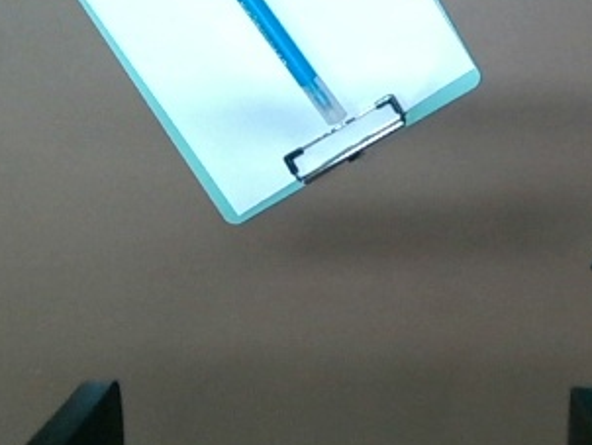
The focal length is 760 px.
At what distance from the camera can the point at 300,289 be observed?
608mm

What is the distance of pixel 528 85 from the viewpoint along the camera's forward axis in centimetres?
53.8

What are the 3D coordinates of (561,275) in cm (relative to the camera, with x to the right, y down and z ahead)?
(20.8, 4.2, 58.2)

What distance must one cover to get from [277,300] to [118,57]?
220mm

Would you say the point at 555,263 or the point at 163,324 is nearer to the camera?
the point at 555,263

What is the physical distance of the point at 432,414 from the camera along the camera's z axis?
63.1 centimetres

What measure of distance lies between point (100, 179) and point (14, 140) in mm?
69

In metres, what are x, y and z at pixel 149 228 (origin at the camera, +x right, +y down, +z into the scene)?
(-0.109, 0.003, 0.605)

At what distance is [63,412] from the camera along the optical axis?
147 millimetres

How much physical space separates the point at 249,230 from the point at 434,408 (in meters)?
0.21

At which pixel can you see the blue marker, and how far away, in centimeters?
[271, 34], 53.4 centimeters

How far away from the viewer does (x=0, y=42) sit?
1.875 ft

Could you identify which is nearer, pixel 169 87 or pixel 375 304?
pixel 169 87

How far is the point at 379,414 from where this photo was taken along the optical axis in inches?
25.03

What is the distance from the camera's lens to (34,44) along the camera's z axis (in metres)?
0.57

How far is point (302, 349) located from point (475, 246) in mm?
160

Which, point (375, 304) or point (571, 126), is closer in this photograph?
point (571, 126)

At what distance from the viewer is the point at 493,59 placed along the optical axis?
53.5 cm
